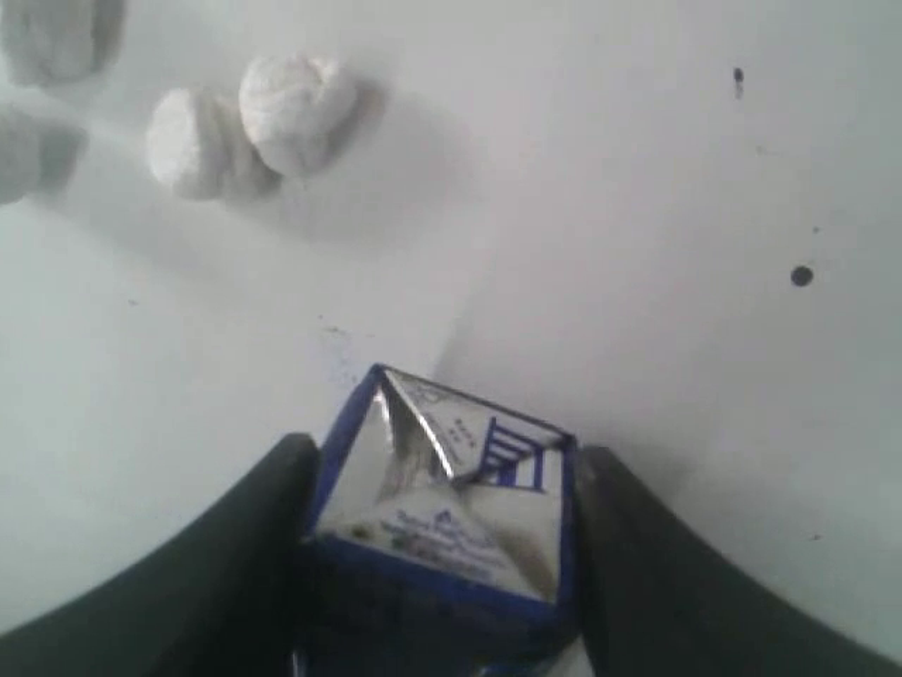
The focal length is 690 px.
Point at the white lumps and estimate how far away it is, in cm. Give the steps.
Pixel: (254, 120)
Opposite edges: (300, 55), (300, 177)
Apparent size = 177 - 55 = 122 px
Physical size: about 2.4 cm
Depth = focal length * physical size / apparent size = 690 * 2.4 / 122 = 13.6 cm
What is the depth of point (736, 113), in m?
0.134
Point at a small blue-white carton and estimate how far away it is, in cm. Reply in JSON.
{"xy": [448, 525], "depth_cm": 9.7}
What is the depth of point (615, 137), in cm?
13.7
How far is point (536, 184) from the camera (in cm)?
14.1
